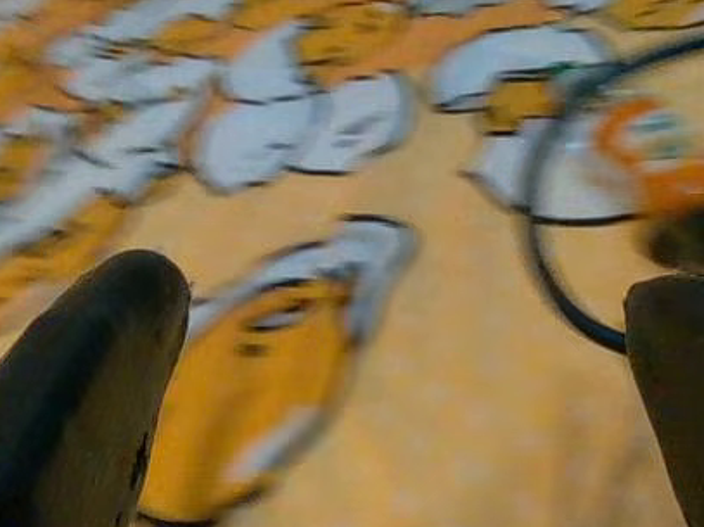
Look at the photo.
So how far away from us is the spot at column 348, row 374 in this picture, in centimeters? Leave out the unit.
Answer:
34.4
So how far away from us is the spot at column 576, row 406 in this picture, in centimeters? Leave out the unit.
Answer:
30.9
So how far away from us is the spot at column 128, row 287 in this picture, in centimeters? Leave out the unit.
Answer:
8.7
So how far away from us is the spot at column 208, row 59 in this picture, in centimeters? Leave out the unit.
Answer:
69.2
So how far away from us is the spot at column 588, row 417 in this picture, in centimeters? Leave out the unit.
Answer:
30.5
